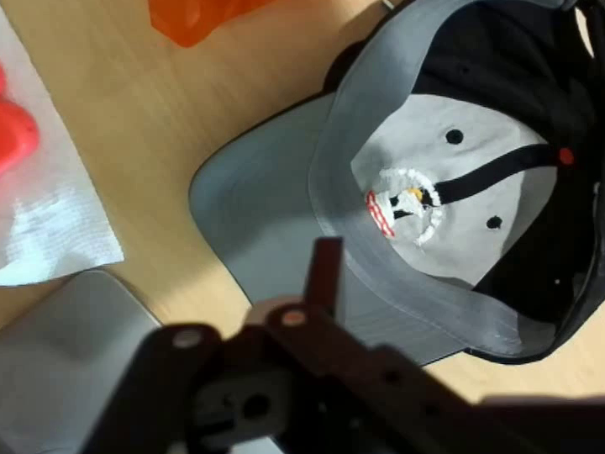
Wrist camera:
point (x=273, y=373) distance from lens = 11 cm
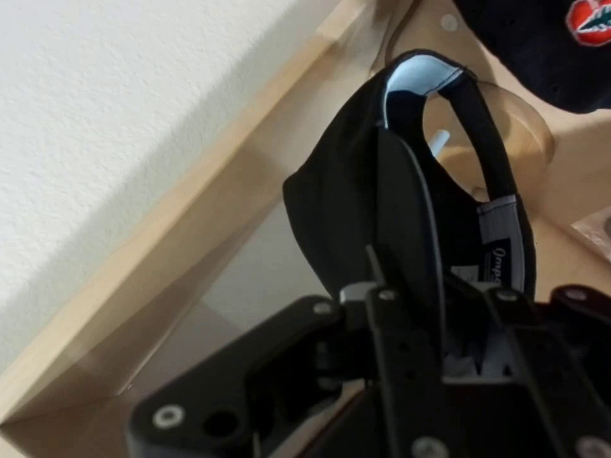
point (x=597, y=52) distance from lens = 30 cm
